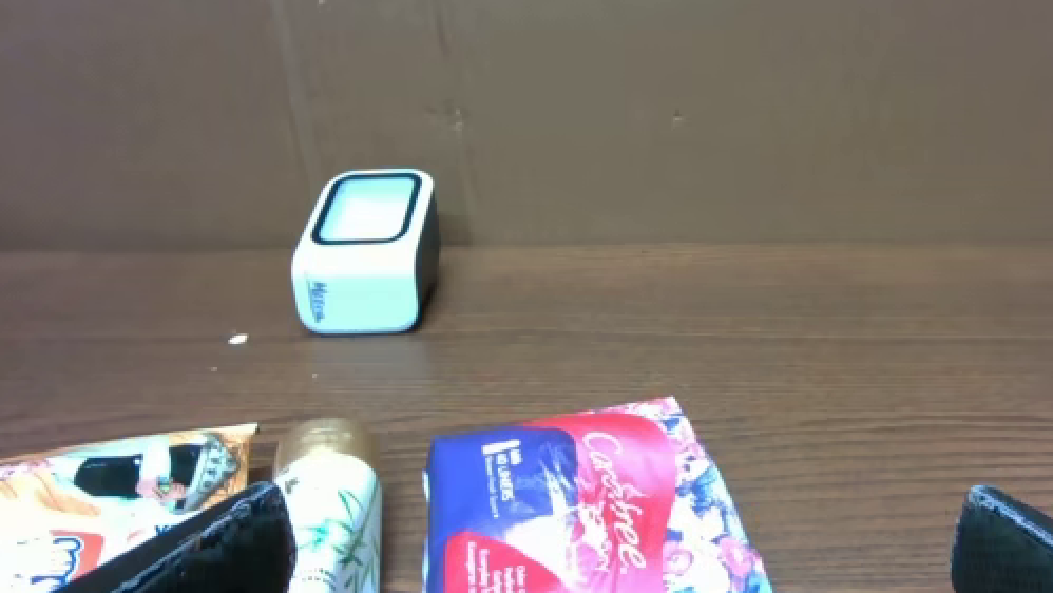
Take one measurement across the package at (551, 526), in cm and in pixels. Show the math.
True span ≈ 12.0 cm
Edge pixels: (429, 526), (741, 526)
Apparent span = 741 − 429 = 312 px
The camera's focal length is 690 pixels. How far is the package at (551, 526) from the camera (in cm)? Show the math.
Depth = focal length × true span / apparent span = 690 × 12.0 / 312 = 26.5 cm
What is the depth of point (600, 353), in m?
0.471
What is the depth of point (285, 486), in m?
0.290
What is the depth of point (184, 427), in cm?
41.1
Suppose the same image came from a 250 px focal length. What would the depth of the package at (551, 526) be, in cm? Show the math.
Depth = focal length × true span / apparent span = 250 × 12.0 / 312 = 9.6 cm
